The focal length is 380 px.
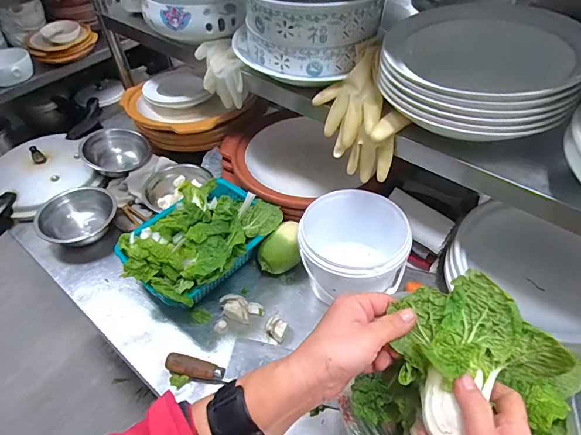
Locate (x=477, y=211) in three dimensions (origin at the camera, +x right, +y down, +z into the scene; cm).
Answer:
(37.7, -1.2, 77.5)

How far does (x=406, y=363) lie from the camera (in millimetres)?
345

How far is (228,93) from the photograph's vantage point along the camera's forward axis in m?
0.860

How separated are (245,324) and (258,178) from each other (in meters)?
0.354

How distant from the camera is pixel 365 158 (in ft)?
2.258

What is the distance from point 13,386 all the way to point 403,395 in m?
1.645

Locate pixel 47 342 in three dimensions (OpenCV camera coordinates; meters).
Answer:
(-0.997, 0.516, 1.577)

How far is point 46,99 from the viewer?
1970 millimetres

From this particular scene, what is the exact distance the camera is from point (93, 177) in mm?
1000

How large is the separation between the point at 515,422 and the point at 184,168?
0.867m

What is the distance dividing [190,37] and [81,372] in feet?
4.362

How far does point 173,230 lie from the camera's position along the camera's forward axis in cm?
76.1

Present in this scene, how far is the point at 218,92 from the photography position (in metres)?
0.869

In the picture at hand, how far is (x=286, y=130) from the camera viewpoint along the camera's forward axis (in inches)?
41.01

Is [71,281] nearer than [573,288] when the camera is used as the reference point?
No

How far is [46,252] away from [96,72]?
1.556 metres

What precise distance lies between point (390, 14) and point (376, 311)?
35.72 inches

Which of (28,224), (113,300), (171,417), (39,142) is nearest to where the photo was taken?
(171,417)

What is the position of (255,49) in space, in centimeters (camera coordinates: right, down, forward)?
(-6.6, -31.8, 72.6)

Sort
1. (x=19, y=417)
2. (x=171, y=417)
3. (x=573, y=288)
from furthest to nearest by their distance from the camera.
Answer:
1. (x=19, y=417)
2. (x=573, y=288)
3. (x=171, y=417)

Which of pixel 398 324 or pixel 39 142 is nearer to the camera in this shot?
pixel 398 324

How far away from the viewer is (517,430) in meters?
0.307

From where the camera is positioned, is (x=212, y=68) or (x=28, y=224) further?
(x=28, y=224)
